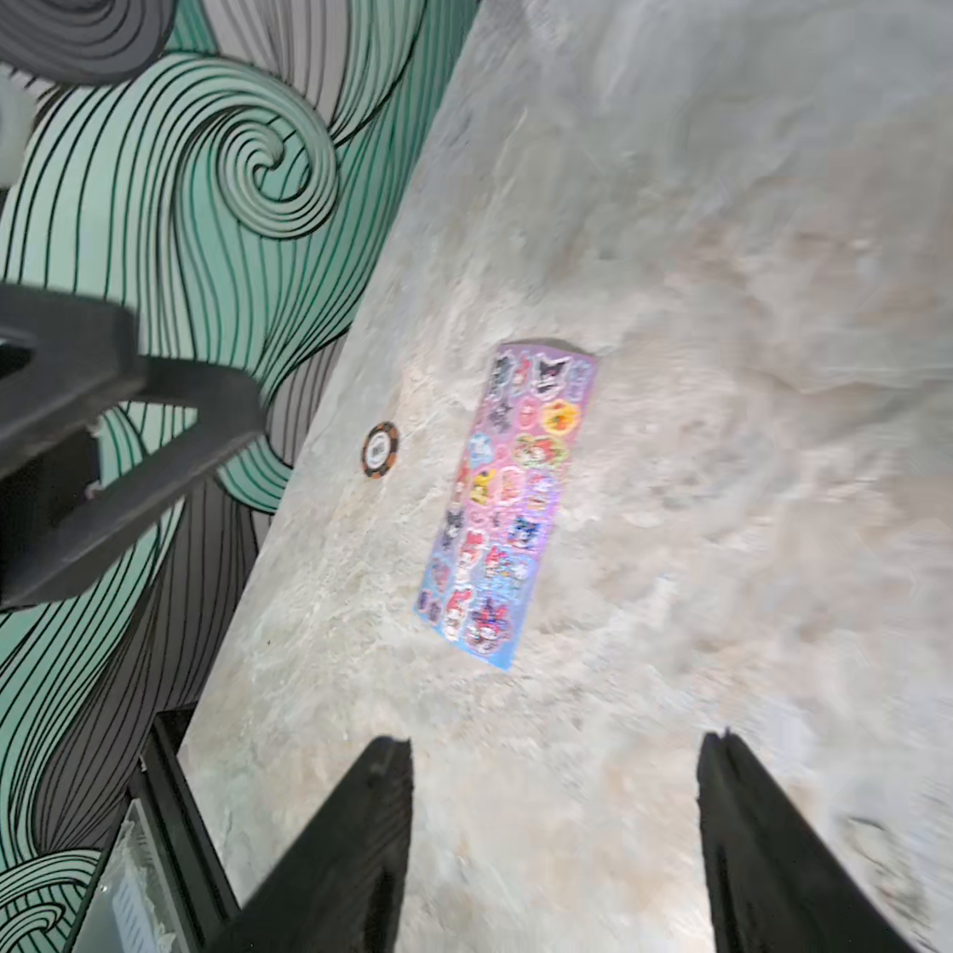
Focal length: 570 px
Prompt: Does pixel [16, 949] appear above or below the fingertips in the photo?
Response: Below.

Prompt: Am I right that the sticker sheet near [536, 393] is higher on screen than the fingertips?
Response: Yes.

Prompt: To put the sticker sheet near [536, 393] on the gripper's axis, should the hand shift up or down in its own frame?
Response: Down.

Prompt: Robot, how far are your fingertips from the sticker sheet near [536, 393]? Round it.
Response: 25cm.

